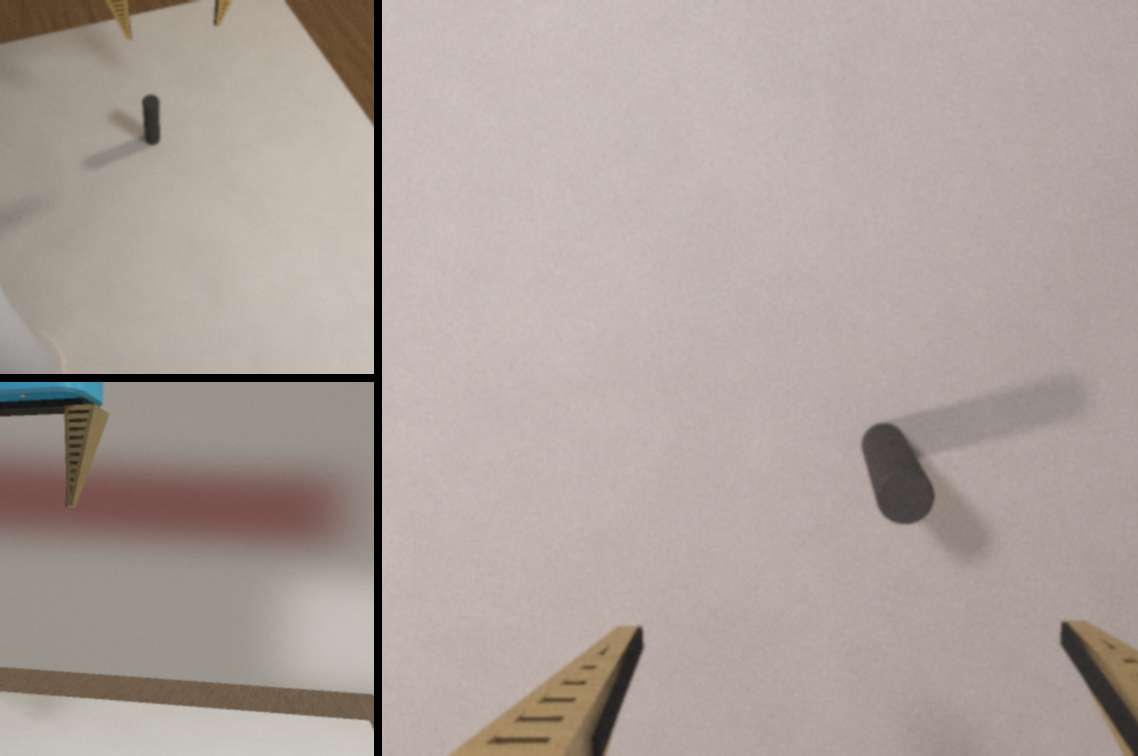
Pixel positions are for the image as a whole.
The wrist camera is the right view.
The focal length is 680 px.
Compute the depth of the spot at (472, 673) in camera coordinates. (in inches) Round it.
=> 14 inches
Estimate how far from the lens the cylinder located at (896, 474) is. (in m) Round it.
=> 0.23 meters
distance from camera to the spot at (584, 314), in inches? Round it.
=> 12 inches
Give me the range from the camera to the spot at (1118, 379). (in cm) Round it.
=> 30 centimeters
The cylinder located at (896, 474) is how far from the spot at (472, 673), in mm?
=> 246 millimeters
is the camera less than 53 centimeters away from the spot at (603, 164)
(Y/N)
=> Y
